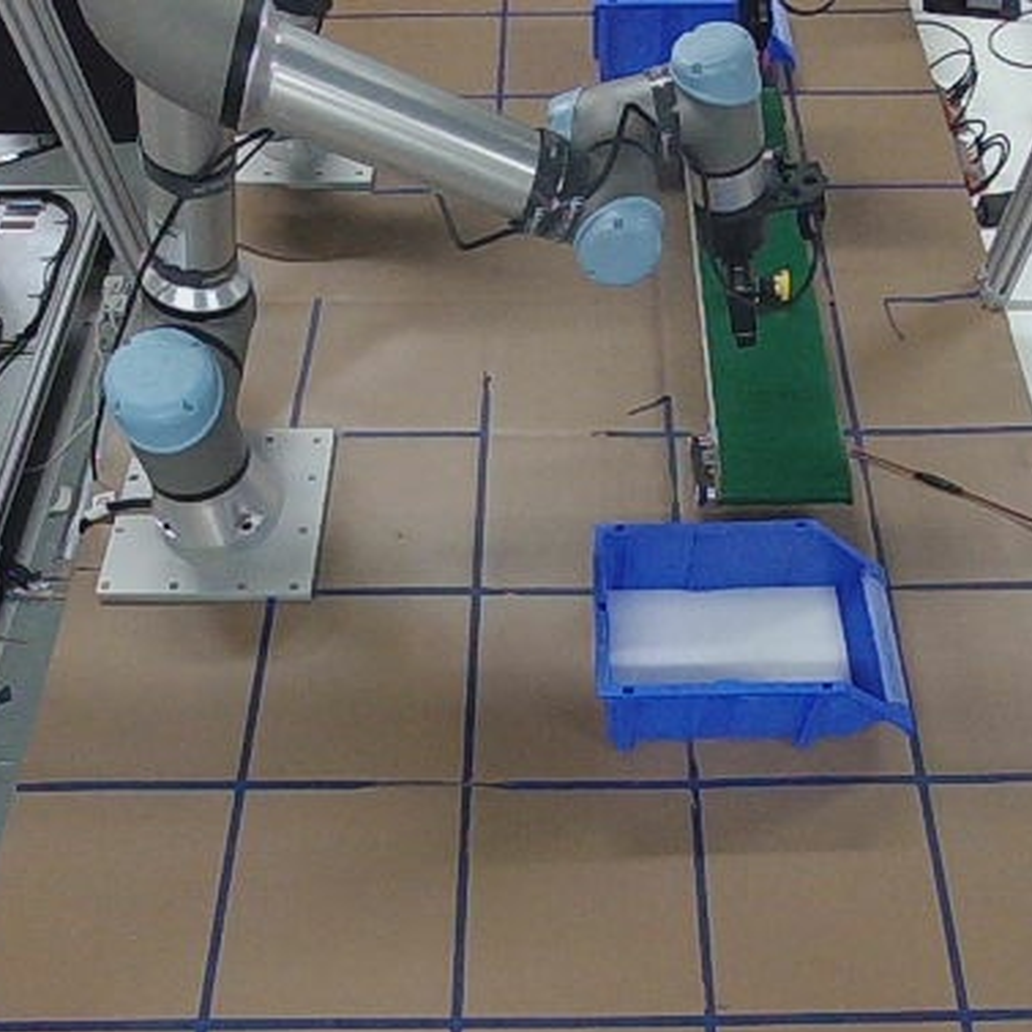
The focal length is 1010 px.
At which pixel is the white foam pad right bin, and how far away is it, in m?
(681, 634), 1.116 m
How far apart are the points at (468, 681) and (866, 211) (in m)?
0.963
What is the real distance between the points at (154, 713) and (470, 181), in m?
0.655
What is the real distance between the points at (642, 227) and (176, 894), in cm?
76.8
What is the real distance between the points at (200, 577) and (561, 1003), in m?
0.637
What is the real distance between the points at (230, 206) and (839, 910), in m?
0.923
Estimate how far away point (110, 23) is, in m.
0.718
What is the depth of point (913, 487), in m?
1.249
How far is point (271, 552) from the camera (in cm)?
119.2
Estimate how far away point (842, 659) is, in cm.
109.1
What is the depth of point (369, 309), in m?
1.408
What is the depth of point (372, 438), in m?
1.298
